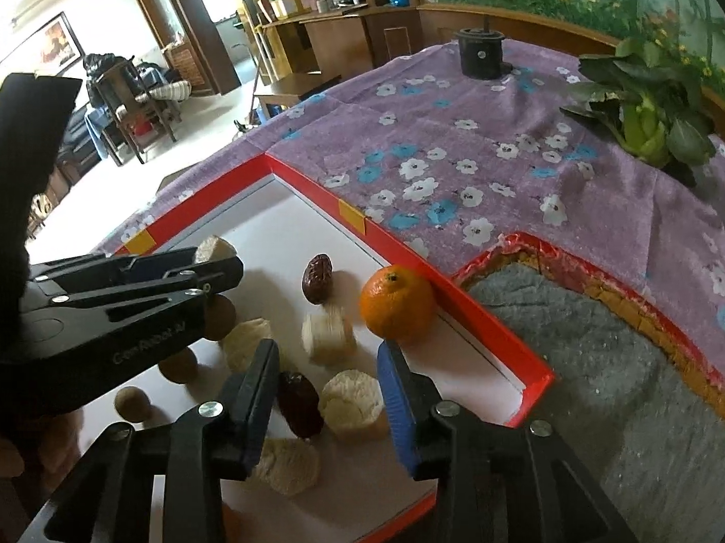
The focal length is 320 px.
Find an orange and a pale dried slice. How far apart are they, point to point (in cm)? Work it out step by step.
Orange: pixel (398, 306), depth ≈ 12.4 cm
Pale dried slice: pixel (289, 461), depth ≈ 10.6 cm
Offset across the image ≈ 7.3 cm
Depth offset = 12.4 - 10.6 = 1.8 cm
Straight-line distance = sqrt(offset across the image^2 + depth offset^2) = sqrt(7.3^2 + 1.8^2) = 7.5 cm
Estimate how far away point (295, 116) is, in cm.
32.9
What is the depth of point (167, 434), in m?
0.068
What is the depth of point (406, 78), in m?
0.344
